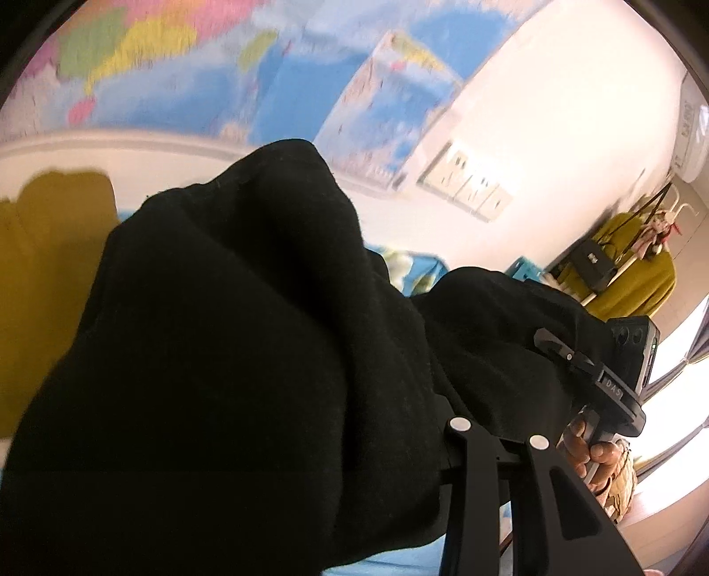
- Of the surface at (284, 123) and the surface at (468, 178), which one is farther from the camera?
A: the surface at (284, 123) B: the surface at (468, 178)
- B: the surface at (468, 178)
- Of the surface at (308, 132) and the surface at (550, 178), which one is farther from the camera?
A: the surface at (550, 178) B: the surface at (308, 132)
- A: the surface at (550, 178)
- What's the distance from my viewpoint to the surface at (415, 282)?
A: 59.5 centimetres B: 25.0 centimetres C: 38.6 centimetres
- A: 59.5 centimetres
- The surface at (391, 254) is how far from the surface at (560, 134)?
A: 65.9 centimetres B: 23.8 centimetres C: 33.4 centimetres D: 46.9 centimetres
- D: 46.9 centimetres
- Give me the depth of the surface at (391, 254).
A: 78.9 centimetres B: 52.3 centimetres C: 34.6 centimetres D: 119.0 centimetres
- B: 52.3 centimetres
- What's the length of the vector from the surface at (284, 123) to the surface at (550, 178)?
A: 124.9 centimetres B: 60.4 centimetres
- B: 60.4 centimetres
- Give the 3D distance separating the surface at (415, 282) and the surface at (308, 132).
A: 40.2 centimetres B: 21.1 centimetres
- A: 40.2 centimetres
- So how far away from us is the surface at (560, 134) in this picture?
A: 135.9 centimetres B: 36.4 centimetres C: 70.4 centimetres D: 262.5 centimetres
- B: 36.4 centimetres
